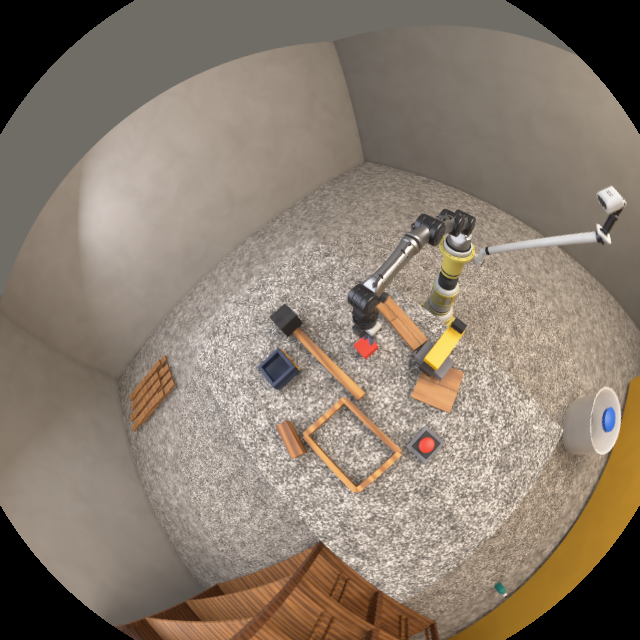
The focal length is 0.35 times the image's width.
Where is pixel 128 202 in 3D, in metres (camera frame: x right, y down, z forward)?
(-1.987, -1.219, 1.470)

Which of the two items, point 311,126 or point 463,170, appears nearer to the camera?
point 463,170

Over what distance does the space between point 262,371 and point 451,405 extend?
0.729 meters

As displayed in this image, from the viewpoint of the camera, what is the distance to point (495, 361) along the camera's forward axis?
1306mm

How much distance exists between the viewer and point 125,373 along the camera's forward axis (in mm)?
2374

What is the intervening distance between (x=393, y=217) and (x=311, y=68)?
2403 millimetres

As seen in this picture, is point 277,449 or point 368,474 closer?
point 368,474

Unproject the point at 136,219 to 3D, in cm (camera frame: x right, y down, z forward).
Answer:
(-197.2, -108.0, 164.6)

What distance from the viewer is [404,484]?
0.578m

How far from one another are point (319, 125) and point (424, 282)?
2601 millimetres

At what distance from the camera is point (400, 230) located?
7.043ft

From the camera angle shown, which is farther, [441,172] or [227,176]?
[441,172]

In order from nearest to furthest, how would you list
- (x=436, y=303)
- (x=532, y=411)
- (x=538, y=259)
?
(x=532, y=411) → (x=436, y=303) → (x=538, y=259)

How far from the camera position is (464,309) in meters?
1.570

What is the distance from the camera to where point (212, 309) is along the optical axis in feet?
7.701

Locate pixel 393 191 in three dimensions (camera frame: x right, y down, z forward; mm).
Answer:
(980, -1714, 2521)

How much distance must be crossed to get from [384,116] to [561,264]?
117.17 inches

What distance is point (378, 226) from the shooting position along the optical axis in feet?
7.398

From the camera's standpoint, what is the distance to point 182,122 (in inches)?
51.64

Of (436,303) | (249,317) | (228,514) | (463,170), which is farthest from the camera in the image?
(463,170)

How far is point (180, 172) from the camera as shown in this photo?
168.5 centimetres

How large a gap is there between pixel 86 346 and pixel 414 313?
3.670m

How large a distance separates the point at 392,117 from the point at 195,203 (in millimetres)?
2826
